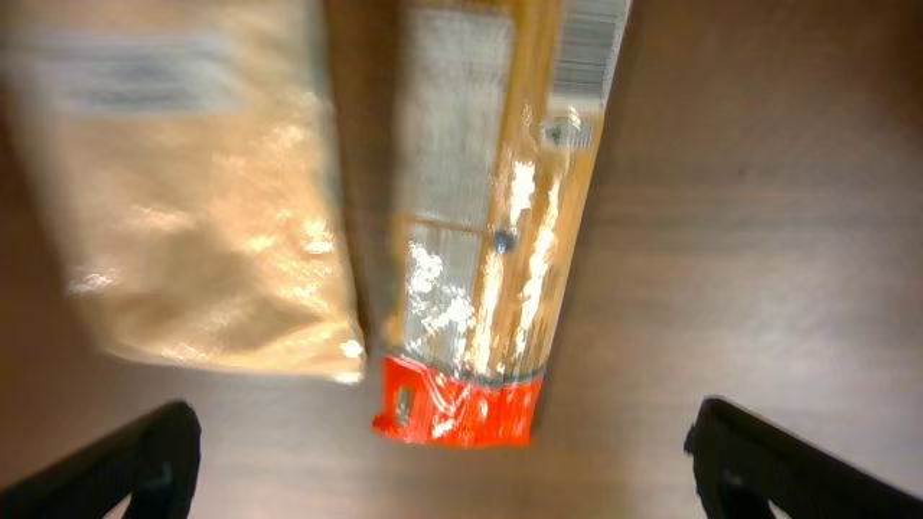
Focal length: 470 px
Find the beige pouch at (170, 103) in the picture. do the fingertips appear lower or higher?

The fingertips are lower in the picture.

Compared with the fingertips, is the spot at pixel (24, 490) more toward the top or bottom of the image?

The spot at pixel (24, 490) is closer to the bottom edge than the fingertips.

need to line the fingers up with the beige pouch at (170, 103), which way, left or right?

left

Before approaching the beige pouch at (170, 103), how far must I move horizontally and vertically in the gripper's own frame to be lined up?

Move the gripper 135 millimetres left and 43 millimetres up.

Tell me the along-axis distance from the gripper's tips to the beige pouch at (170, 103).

The beige pouch at (170, 103): 155 millimetres.

